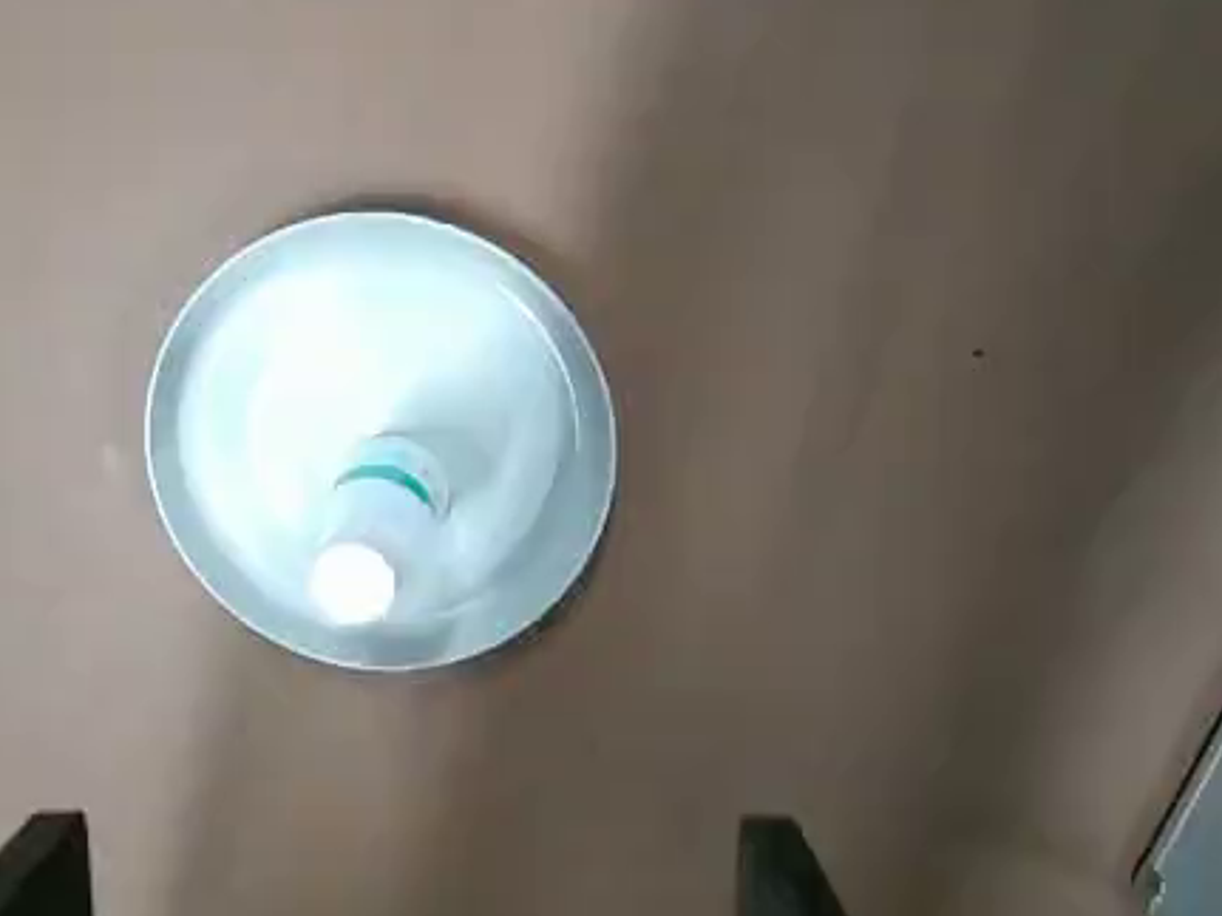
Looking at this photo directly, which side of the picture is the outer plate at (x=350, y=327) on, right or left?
left

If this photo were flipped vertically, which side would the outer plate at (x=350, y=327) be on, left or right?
left

